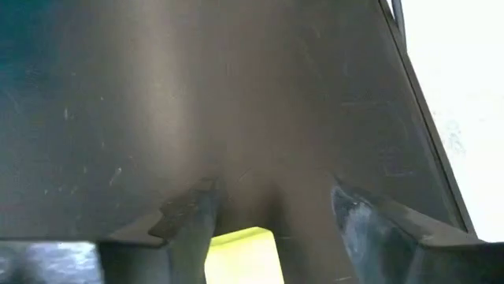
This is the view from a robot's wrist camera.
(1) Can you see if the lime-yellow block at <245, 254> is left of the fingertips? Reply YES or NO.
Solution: YES.
